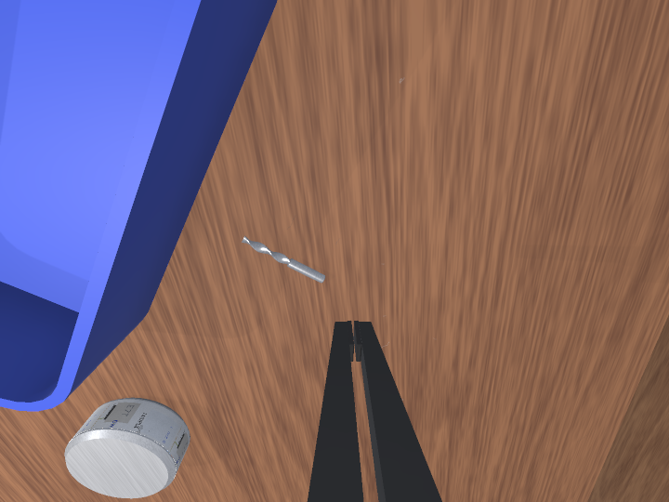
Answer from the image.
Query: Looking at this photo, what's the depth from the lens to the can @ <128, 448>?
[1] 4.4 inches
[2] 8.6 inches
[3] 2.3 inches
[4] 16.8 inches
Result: [2]
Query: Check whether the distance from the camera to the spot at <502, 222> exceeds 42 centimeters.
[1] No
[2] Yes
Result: [1]
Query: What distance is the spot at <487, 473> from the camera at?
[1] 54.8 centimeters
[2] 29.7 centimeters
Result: [2]
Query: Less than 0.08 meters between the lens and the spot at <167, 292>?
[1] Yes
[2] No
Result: [2]
